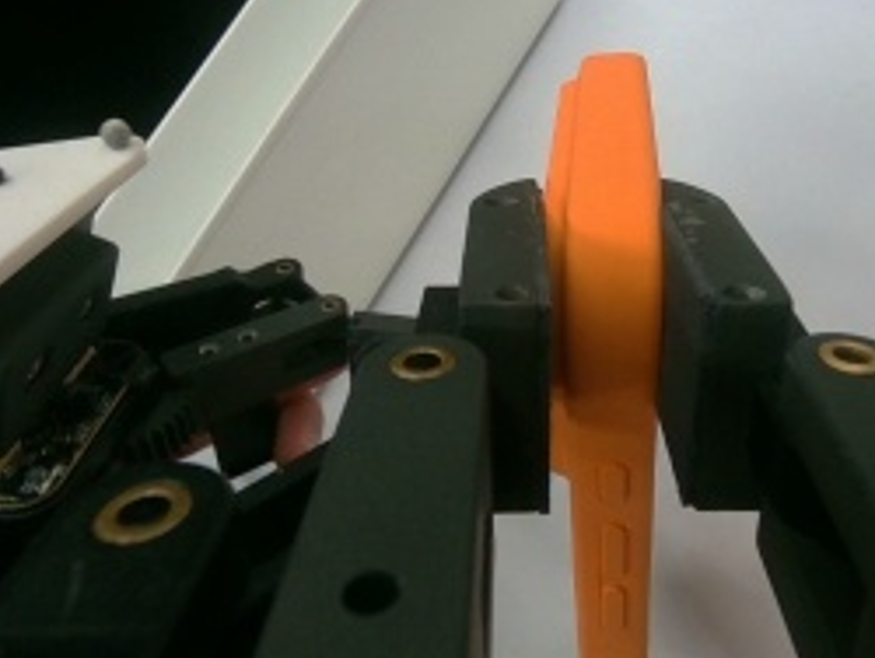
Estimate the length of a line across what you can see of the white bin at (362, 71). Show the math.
True span ≈ 12.9 cm
Edges: (237, 22), (454, 170)
Apparent span = √((454 − 237)² + (170 − 22)²) = 263 px
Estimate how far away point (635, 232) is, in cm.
8.8
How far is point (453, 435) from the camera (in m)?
0.063
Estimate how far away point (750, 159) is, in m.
0.287
